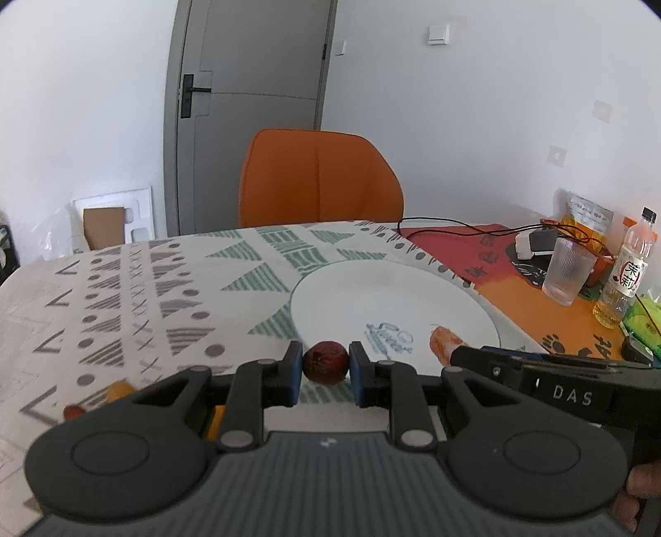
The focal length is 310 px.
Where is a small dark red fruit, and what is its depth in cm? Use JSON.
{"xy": [326, 358], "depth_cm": 12.9}
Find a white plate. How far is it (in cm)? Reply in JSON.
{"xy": [388, 306], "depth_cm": 34.1}
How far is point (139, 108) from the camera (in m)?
1.14
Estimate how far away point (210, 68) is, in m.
1.21
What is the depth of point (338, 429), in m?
0.21
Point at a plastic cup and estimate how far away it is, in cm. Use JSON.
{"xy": [572, 262], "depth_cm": 40.1}
